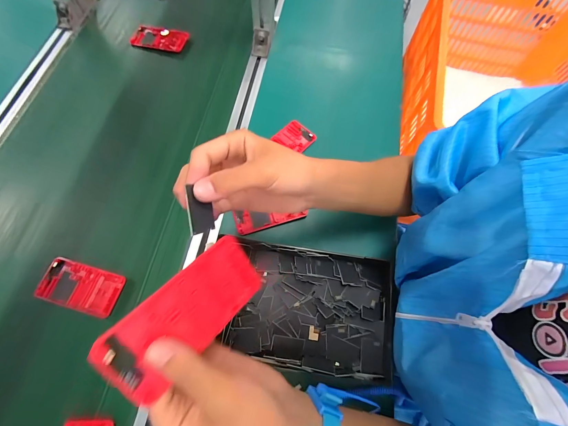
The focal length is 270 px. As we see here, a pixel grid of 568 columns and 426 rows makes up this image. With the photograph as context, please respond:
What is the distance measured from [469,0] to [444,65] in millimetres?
221

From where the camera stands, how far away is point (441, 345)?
0.864ft

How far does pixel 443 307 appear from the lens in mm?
274

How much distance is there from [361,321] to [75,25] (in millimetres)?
869

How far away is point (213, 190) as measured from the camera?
21.7 cm

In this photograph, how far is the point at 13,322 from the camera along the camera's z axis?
831mm

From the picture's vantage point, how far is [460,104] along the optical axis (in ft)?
3.350

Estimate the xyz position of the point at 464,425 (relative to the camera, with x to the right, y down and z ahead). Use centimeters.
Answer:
(14.7, 17.3, 21.6)

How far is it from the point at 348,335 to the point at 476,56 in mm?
1081

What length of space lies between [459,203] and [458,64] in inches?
39.38

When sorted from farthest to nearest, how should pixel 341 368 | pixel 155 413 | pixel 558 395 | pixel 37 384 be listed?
1. pixel 37 384
2. pixel 341 368
3. pixel 155 413
4. pixel 558 395

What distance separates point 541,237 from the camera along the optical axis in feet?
0.559

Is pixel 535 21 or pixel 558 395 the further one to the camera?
pixel 535 21

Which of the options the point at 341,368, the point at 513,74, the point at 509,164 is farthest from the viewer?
the point at 513,74

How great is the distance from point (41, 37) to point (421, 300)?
2.465 m

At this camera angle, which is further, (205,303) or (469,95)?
(469,95)

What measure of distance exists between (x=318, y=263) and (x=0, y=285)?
1.049 m

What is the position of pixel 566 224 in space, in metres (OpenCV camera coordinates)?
(0.174, 0.007, 0.164)

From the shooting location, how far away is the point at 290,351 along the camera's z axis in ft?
1.164

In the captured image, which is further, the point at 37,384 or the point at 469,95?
the point at 469,95

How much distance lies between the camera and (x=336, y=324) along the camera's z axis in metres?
0.362

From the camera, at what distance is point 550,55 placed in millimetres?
871

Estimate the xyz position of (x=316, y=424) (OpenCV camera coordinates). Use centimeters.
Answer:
(2.9, 18.7, 23.4)
